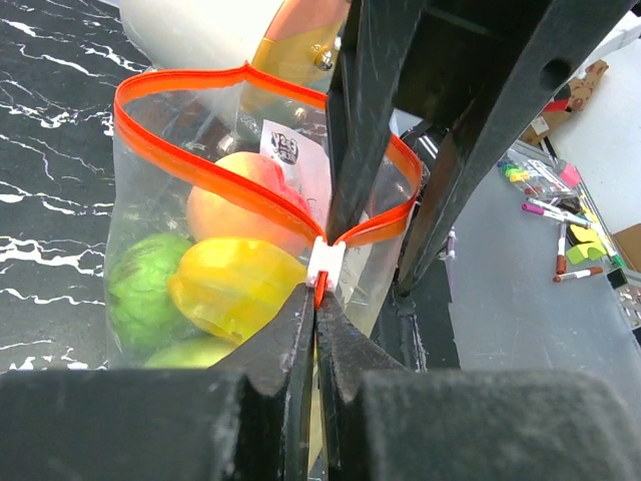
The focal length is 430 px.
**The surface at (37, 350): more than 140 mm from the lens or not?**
yes

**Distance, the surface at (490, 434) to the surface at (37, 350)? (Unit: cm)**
about 37.0 cm

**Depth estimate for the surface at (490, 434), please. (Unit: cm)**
about 3.1 cm

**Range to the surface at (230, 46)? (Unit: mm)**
about 382 mm

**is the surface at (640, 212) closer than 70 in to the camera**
no

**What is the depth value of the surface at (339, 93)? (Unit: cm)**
about 18.1 cm

